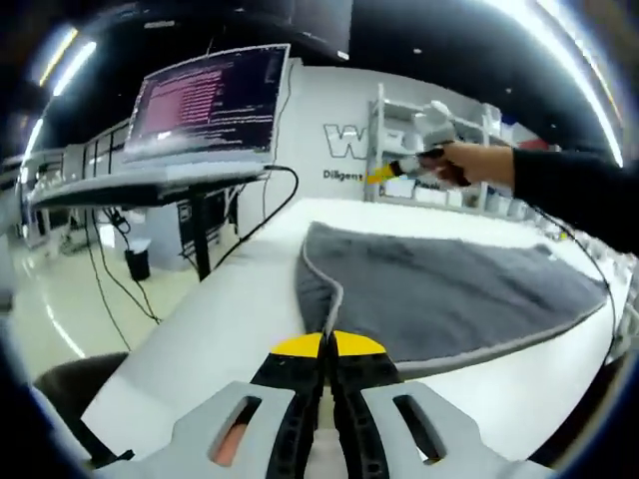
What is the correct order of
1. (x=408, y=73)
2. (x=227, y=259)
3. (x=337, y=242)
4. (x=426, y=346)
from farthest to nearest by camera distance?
(x=408, y=73), (x=337, y=242), (x=227, y=259), (x=426, y=346)

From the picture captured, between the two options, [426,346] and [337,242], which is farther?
[337,242]

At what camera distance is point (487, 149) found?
243 millimetres

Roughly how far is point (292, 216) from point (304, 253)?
0.312 metres

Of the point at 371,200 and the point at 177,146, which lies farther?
the point at 371,200

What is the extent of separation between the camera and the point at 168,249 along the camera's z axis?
1.582 metres

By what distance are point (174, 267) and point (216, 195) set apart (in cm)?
98.2

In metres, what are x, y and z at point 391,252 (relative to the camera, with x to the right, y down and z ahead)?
(0.107, 0.022, 0.320)

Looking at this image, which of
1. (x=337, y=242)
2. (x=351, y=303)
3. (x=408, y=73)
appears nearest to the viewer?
(x=351, y=303)

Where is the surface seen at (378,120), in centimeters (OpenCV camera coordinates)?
(59.3, -126.6, 196.0)

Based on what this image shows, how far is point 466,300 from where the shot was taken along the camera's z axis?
18.7 cm

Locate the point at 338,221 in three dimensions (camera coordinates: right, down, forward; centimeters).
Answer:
(4.1, -4.7, 56.2)

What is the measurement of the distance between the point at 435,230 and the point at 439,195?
7.528ft

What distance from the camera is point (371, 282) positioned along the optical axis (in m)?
0.220

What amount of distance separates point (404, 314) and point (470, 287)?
125mm

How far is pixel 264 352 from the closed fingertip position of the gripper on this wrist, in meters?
0.047

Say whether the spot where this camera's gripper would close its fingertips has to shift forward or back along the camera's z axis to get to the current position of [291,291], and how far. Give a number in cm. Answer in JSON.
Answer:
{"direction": "forward", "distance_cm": 8.4}

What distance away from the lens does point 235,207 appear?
101.58 inches

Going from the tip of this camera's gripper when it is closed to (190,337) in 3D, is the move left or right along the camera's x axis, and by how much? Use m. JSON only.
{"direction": "left", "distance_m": 0.097}

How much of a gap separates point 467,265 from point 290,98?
112.63 inches

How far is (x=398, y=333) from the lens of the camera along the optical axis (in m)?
0.141

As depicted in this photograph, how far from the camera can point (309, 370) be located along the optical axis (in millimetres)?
74

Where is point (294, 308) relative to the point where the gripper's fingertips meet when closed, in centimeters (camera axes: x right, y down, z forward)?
(-2.4, 1.2, 5.7)

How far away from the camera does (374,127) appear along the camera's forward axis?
2.447 meters

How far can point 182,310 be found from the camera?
0.151 meters

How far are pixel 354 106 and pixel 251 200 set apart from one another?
188.7 centimetres

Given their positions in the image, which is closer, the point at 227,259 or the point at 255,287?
the point at 255,287
